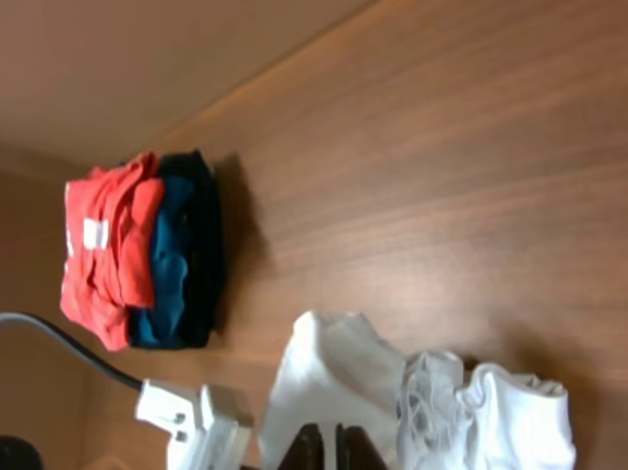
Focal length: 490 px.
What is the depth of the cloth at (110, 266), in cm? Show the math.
Actual size: about 22.3 cm
Endpoints: (107, 347), (115, 168)
Size in pixels = sqrt((115 - 107)^2 + (347 - 168)^2) = 179 px
Distance from the camera = focal length * actual size / size in pixels = 490 * 22.3 / 179 = 61.0 cm
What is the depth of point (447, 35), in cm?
43.9
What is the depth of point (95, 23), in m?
0.557
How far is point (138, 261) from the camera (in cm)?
56.3
